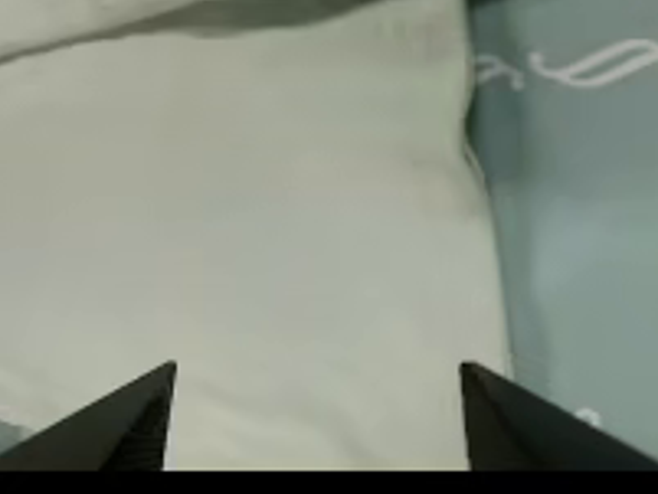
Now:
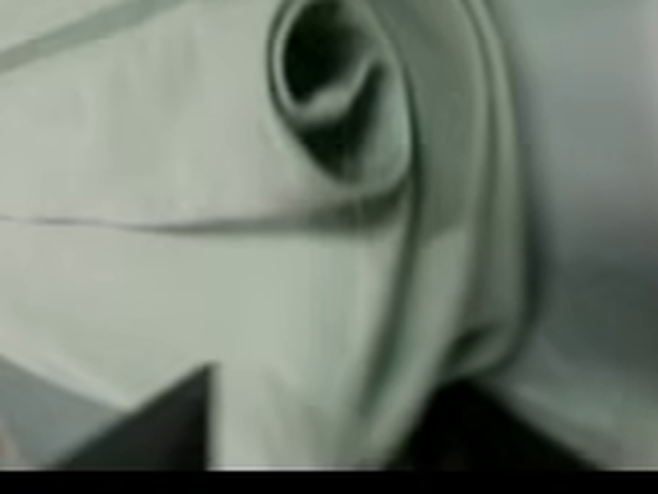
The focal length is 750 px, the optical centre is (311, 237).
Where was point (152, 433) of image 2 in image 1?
on the gripper
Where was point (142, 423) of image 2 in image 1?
on the gripper
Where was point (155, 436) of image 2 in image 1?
on the gripper
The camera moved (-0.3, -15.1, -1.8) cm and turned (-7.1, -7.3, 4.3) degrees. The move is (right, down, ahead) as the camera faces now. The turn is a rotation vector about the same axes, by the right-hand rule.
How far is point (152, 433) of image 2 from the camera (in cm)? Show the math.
In image 1: it moves with the camera, so can't triangulate
Depth ≈ 14.6 cm
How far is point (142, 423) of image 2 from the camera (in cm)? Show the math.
In image 1: it moves with the camera, so can't triangulate
Depth ≈ 15.1 cm
